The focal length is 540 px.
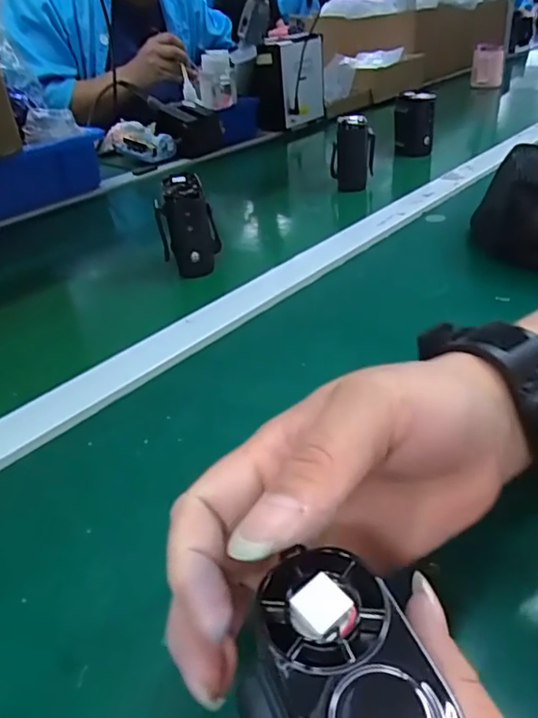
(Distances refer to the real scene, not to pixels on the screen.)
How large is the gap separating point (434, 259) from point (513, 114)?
1019 mm

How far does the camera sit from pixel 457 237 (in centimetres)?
56.2

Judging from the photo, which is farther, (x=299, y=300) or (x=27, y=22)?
(x=27, y=22)

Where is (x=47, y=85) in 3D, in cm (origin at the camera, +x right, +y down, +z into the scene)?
(-49.3, -60.9, 120.9)

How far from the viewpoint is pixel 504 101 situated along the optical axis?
4.118ft

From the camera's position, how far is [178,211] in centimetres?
49.3

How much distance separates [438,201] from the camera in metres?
0.65

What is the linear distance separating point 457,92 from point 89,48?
879 mm

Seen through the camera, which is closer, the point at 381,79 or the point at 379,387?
the point at 379,387

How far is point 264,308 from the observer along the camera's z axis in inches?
18.14

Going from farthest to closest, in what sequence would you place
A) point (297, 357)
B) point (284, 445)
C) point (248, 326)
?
point (248, 326) > point (297, 357) > point (284, 445)

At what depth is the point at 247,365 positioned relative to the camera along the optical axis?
0.39 meters

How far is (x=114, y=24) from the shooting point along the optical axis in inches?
50.76

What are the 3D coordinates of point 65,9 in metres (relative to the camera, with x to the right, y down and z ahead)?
(-0.444, -0.765, 1.187)

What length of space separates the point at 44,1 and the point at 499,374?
1358 millimetres

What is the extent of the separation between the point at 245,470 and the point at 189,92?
933mm

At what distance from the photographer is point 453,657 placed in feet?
0.54

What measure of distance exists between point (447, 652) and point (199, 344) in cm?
29.4

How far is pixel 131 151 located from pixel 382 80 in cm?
63.2

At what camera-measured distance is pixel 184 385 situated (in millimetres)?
379

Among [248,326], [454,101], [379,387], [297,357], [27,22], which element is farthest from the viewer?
[454,101]

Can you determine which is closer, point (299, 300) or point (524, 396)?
point (524, 396)

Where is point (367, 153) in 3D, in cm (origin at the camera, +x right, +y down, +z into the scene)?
(12.7, -26.6, 70.3)
